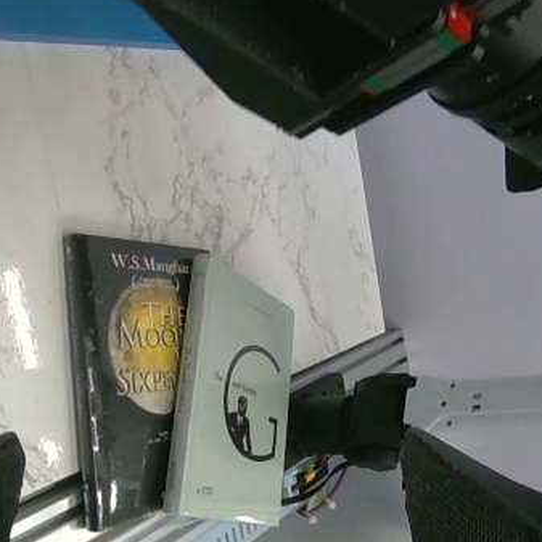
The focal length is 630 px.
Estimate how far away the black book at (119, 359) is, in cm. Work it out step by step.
Actual size ≈ 22.0 cm
Endpoints: (98, 530), (134, 241)
Size in the image = √((134 - 98)² + (530 - 241)²) = 291 px
Distance = focal length × actual size / size in the image = 630 × 22.0 / 291 = 47.6 cm
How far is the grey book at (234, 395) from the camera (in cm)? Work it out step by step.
Actual size ≈ 21.3 cm
Endpoints: (220, 518), (248, 280)
Size in the image = √((248 - 220)² + (518 - 280)²) = 240 px
Distance = focal length × actual size / size in the image = 630 × 21.3 / 240 = 55.9 cm
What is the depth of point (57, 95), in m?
0.469
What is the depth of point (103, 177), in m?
0.499
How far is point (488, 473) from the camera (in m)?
0.109
